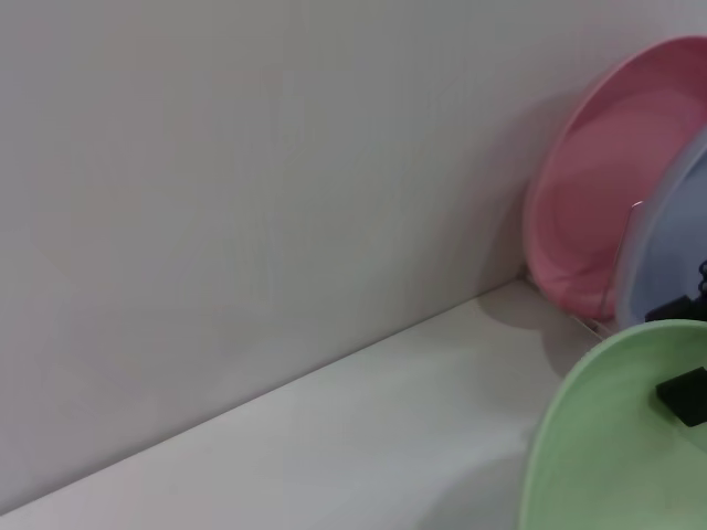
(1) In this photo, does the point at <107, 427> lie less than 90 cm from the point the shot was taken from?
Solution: Yes.
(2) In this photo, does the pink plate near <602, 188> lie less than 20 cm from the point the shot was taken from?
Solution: No.
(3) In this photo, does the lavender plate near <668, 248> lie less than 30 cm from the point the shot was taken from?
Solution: No.
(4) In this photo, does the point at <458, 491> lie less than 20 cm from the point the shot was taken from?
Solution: No.
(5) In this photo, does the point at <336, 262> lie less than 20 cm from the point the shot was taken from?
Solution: No.
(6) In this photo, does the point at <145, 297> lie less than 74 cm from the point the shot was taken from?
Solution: Yes.
